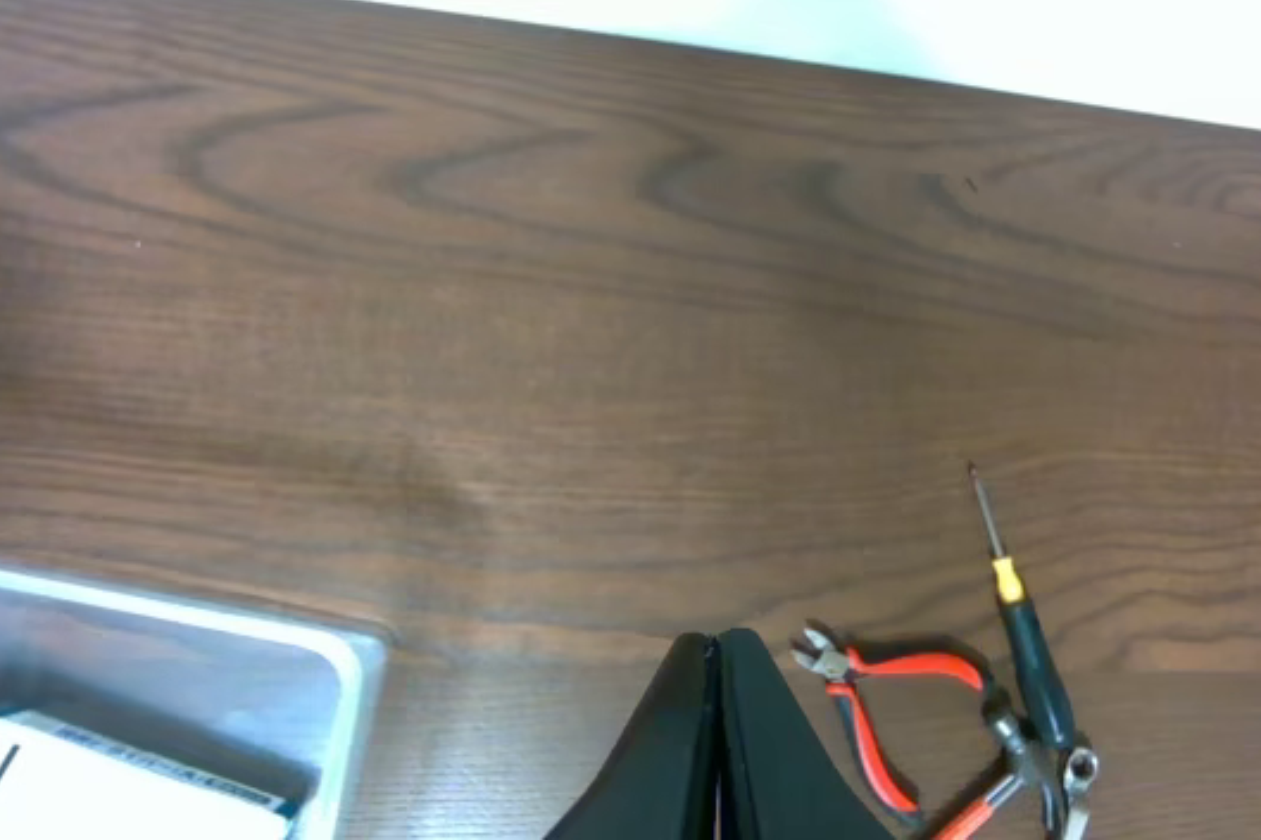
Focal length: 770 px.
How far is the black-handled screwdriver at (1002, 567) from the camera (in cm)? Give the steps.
True span: about 15.3 cm
Opposite edges: (968, 465), (1062, 747)
Apparent span = sqrt((1062 - 968)^2 + (747 - 465)^2) = 297 px
Distance from the camera = focal length * true span / apparent span = 770 * 15.3 / 297 = 39.7 cm
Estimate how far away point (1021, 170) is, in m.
0.477
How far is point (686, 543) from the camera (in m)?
0.401
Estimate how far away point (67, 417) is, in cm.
36.3
